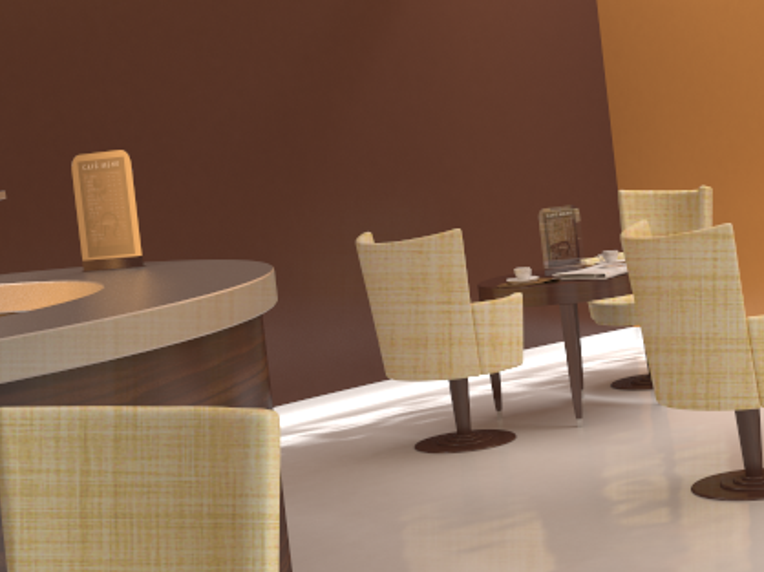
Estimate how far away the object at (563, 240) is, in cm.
804.1
